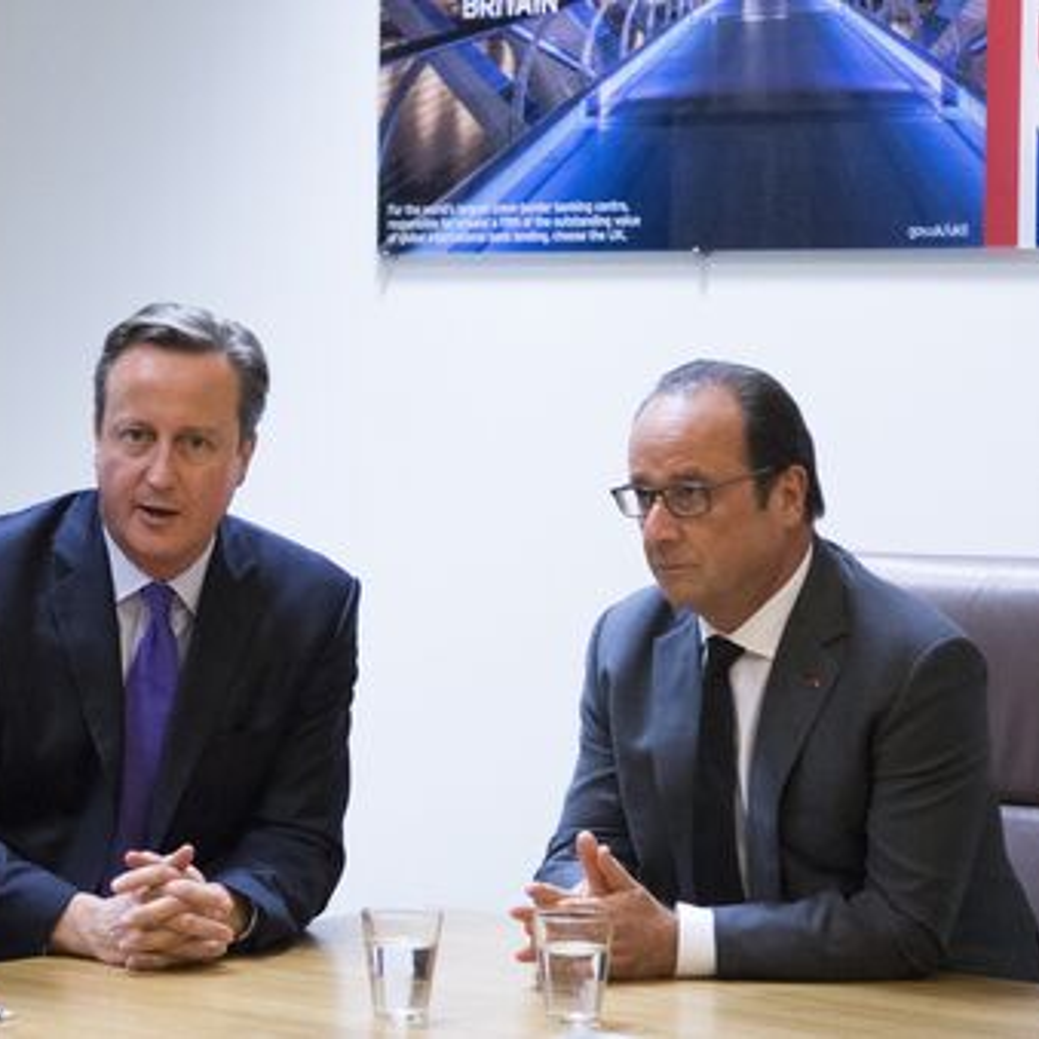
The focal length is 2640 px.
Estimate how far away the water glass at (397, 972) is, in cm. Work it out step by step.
Opposite edges: (401, 908), (401, 1022)
Real size ≈ 11.8 cm
Size in pixels = 1022 − 908 = 114 px
Depth = focal length × real size ÷ size in pixels = 2640 × 11.8 ÷ 114 = 273.3 cm
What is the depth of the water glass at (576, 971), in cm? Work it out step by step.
Opposite edges: (572, 900), (572, 1025)
Real size ≈ 12.8 cm
Size in pixels = 1025 − 900 = 125 px
Depth = focal length × real size ÷ size in pixels = 2640 × 12.8 ÷ 125 = 270.3 cm
